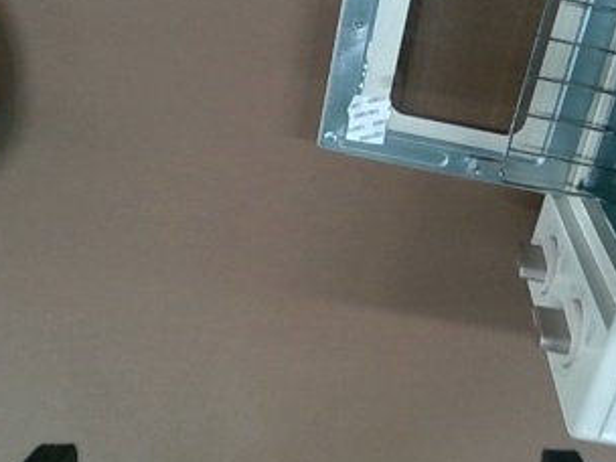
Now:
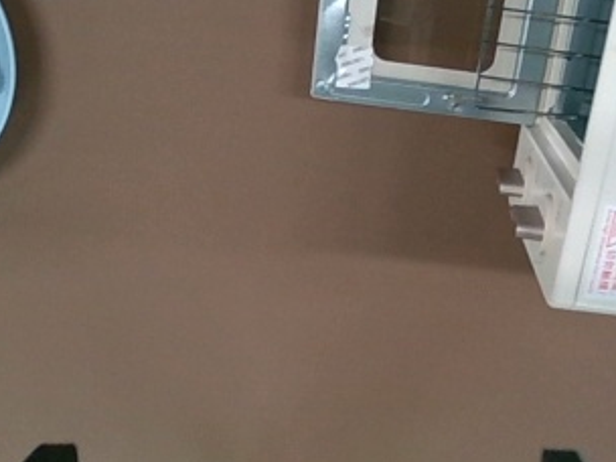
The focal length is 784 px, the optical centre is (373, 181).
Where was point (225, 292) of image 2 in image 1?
[209, 334]
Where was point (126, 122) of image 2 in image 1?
[110, 152]
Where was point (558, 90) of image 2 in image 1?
[591, 163]
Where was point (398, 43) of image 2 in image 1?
[417, 95]
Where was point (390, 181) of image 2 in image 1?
[395, 233]
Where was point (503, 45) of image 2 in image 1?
[535, 114]
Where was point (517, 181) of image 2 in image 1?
[539, 264]
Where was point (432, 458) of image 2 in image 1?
out of view
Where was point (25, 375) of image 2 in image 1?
out of view
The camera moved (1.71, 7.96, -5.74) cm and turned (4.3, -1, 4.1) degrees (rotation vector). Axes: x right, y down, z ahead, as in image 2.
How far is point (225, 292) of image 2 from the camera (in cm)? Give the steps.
Match in image 1: (209, 334)
Lens distortion: small
With the camera's turn undone = (209, 334) rotated by (-4.3, 1, -4.1) degrees = (234, 407)
Parallax in y = 407 - 292 = 115 px
Pixels from centre = 407 - 181 = 226 px
Depth = (focal length * move down - pixels from centre * move ahead) / parallax = (784 * 7.96 - 226 * (-5.74)) / 115 = (6240.64 - (-1297.24)) / 115 = 7537.88 / 115 = 65.5 cm
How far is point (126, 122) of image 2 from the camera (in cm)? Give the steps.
Match in image 1: (110, 152)
Lens distortion: small
With the camera's turn undone = (110, 152) rotated by (-4.3, 1, -4.1) degrees = (126, 229)
Parallax in y = 229 - 122 = 107 px
Pixels from centre = 229 - 181 = 48 px
Depth = (focal length * move down - pixels from centre * move ahead) / parallax = (784 * 7.96 - 48 * (-5.74)) / 107 = (6240.64 - (-275.52)) / 107 = 6516.16 / 107 = 60.9 cm
